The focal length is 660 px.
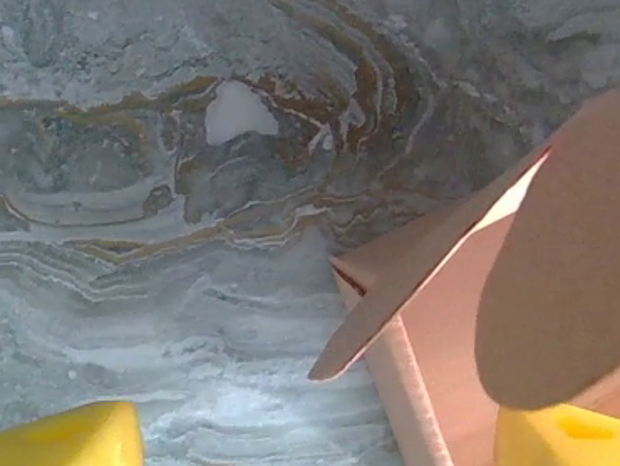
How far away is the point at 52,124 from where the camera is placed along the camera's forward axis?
6.92 inches

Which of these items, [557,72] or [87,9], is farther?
[557,72]

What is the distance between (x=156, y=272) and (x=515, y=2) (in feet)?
0.468

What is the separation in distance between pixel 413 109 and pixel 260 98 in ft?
0.164

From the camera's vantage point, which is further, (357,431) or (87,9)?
(357,431)

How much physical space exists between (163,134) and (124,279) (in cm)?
4.3

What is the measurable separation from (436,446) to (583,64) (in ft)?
0.448

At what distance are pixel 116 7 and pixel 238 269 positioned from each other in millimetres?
83

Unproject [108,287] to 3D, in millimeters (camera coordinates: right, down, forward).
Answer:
(-58, 15, 191)

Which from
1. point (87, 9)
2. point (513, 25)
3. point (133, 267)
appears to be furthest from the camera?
point (513, 25)

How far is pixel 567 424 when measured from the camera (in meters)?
0.082

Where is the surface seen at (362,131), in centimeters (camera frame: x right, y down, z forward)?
(1.6, -3.2, 20.4)

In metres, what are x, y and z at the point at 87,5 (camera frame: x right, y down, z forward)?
(-0.059, -0.061, 0.171)

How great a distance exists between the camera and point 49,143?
176 mm

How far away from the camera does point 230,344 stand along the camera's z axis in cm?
20.7

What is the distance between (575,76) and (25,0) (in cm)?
17.6

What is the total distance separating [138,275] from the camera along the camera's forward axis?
0.193 meters

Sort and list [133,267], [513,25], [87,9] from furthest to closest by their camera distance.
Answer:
[513,25] > [133,267] > [87,9]

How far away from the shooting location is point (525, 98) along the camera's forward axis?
21.9cm

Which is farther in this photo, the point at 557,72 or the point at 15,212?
the point at 557,72

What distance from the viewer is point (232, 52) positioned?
18.6 centimetres

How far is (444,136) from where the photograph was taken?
0.700 feet

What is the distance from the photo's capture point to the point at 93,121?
0.586 ft
